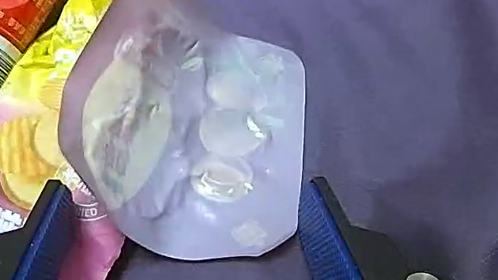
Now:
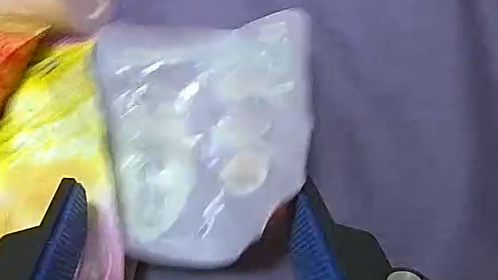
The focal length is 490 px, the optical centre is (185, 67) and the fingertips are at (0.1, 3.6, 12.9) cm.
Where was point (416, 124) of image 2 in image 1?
[411, 44]
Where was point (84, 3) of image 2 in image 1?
out of view
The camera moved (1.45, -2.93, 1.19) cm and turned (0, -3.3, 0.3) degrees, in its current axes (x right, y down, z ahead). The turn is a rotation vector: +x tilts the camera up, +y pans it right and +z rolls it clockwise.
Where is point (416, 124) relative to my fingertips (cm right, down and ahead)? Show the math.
In image 1: (411, 44)
Lens distortion: too large to triangulate
Depth by eye ≈ 13.9 cm
Right of the camera ≈ 7.2 cm
Down from the camera ≈ 1.8 cm
Offset = (right, down, depth) − fingertips = (7.2, 1.8, 13.9) − (0.1, 3.6, 12.9) = (7.1, -1.8, 1.0) cm
Between the fingers? no
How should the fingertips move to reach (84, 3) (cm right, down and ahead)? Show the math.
In image 1: out of view, so can't triangulate
Depth by eye ≈ 19.5 cm
Right of the camera = (x − centre x) × depth / focal length = (84 − 185) × 19.5 / 490 = -4.0 cm
Down from the camera = (y − centre y) × depth / focal length = (3 − 67) × 19.5 / 490 = -2.5 cm
Offset = (right, down, depth) − fingertips = (-4.0, -2.5, 19.5) − (0.1, 3.6, 12.9) = (-4.1, -6.1, 6.6) cm
Between the fingers? no
